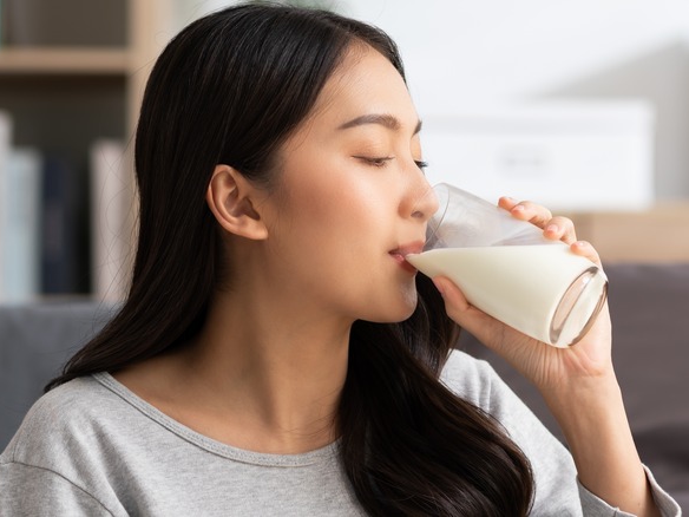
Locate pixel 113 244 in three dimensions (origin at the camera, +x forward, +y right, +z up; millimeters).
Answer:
(2702, -537, 32)

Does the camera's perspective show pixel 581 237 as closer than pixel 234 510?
No

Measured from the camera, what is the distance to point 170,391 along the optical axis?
1.29 m

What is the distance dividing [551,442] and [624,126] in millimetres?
1615

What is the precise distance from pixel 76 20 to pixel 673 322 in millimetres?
1893

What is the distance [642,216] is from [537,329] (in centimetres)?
134

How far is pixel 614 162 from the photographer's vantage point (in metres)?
2.90

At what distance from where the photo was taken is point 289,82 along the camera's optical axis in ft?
3.93

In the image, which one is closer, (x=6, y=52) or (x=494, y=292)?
(x=494, y=292)

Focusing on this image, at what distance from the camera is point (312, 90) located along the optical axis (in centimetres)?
120

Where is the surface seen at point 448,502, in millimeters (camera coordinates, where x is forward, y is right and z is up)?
(1312, 117, -274)

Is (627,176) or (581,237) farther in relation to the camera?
(627,176)

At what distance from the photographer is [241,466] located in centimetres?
125

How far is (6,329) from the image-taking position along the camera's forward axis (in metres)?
1.76

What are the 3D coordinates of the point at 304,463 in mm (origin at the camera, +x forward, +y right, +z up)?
(1277, -43, -225)

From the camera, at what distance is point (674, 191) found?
3263 mm

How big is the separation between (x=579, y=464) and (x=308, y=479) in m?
0.30

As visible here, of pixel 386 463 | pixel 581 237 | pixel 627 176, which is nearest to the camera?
pixel 386 463

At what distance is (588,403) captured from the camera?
127 centimetres

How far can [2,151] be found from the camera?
2699 mm

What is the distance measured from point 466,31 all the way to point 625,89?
47 centimetres

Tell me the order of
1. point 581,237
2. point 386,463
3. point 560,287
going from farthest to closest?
point 581,237
point 386,463
point 560,287

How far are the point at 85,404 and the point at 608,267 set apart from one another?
0.88 m
